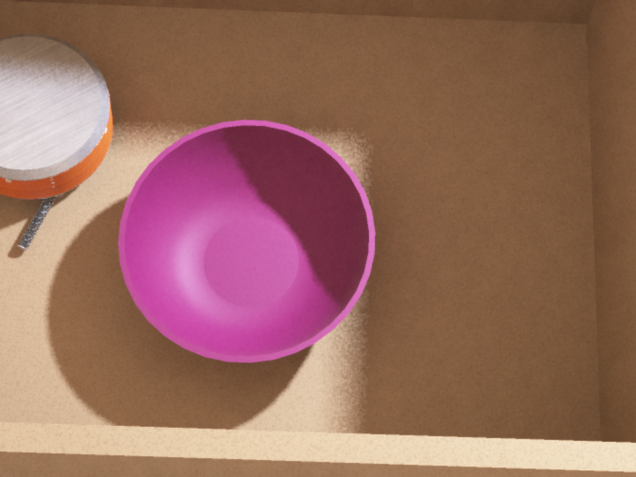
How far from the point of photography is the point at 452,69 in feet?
2.325

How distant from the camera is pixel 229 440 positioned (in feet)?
1.391

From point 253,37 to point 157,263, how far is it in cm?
15.0

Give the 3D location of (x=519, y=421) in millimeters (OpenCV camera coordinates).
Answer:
(105, 95, 644)

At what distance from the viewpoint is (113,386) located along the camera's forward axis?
0.650m

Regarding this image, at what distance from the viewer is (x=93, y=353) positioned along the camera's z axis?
2.151ft

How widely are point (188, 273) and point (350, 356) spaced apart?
3.82 inches

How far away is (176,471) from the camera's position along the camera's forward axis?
45.6 cm

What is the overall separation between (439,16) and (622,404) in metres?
0.253

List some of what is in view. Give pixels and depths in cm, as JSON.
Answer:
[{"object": "can", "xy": [28, 115], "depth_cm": 65.0}, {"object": "bolt", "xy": [36, 222], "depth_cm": 67.1}, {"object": "bowl", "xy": [246, 240], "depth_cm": 67.1}]

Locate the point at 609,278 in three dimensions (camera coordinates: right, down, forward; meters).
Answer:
(0.150, 0.021, 0.635)

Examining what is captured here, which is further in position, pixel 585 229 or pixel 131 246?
pixel 585 229

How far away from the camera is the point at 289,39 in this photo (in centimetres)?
71.5

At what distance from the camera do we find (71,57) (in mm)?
664

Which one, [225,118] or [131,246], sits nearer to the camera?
[131,246]

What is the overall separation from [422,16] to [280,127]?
0.418 feet

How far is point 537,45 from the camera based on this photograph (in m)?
0.714
